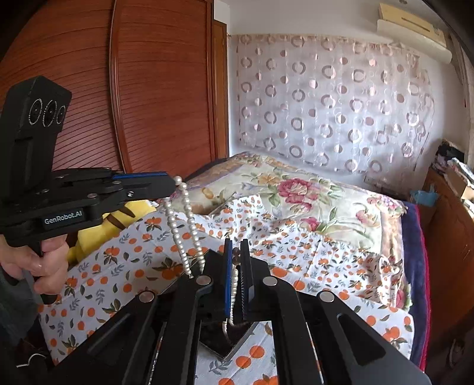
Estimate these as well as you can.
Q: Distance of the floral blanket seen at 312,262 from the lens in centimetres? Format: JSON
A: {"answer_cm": 62.0}
